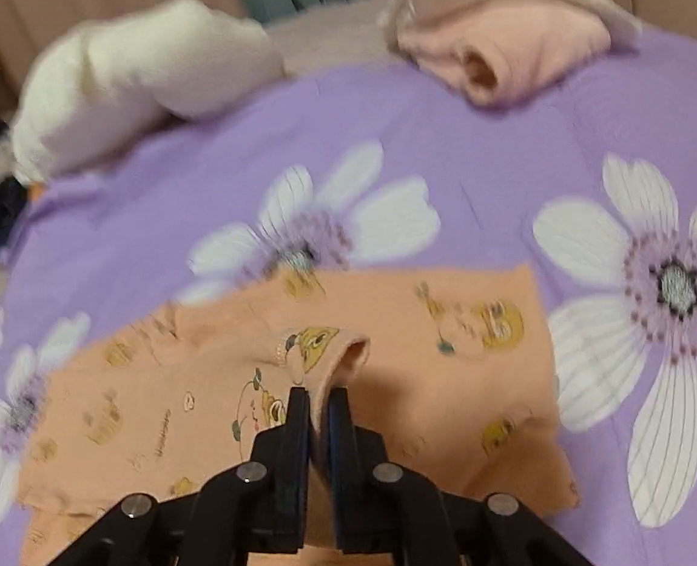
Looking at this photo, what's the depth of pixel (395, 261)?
Somewhere near 26.2 centimeters.

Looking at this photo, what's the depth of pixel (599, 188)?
Somewhere near 23.7 centimeters.

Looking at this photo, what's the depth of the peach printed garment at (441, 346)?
Somewhere near 19.7 centimeters.

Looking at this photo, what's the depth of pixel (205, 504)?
Somewhere near 6.1 centimeters.

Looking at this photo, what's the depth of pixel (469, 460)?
Somewhere near 14.2 centimeters.

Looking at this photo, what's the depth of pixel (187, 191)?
Somewhere near 39.0 centimeters.

